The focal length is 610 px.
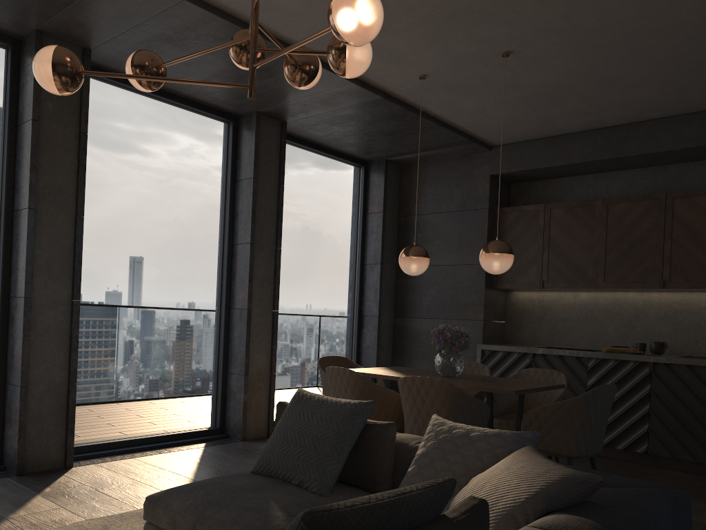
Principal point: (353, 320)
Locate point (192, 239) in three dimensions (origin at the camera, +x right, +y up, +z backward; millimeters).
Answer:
(-1432, 726, -5415)

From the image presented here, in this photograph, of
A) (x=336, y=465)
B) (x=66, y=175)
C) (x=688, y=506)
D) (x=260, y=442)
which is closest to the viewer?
(x=688, y=506)

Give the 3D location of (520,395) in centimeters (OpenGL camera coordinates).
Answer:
(119, -53, -431)

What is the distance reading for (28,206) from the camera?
161 inches

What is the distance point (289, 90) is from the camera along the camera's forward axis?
500cm

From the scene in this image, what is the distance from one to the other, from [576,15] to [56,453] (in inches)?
177

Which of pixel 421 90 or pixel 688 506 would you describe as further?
pixel 421 90

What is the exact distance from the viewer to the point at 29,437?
4.18 metres

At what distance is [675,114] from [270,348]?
4.16 meters

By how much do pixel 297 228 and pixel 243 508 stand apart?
4.28 metres

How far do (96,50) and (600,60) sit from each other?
3.60 metres

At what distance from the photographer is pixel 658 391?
5.26m

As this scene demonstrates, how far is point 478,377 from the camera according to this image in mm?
4465

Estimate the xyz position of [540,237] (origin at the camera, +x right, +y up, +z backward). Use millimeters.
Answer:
(1914, 849, -6227)

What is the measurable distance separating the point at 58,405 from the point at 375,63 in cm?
338

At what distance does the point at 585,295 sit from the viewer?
626cm

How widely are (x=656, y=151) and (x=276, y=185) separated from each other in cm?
345

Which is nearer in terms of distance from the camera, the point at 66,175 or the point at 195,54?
the point at 195,54

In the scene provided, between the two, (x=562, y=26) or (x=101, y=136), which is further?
(x=101, y=136)

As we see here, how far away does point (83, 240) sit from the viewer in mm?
4382

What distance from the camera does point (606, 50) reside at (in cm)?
413

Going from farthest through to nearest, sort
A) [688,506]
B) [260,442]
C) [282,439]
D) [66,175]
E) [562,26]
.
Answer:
[260,442]
[66,175]
[562,26]
[282,439]
[688,506]

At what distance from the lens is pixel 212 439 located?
18.1 ft
